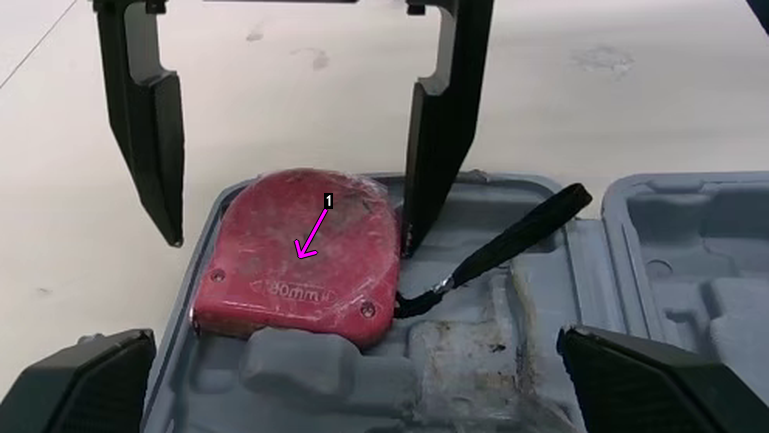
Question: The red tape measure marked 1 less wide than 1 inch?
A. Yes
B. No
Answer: B.

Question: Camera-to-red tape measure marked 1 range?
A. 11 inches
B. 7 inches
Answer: B.

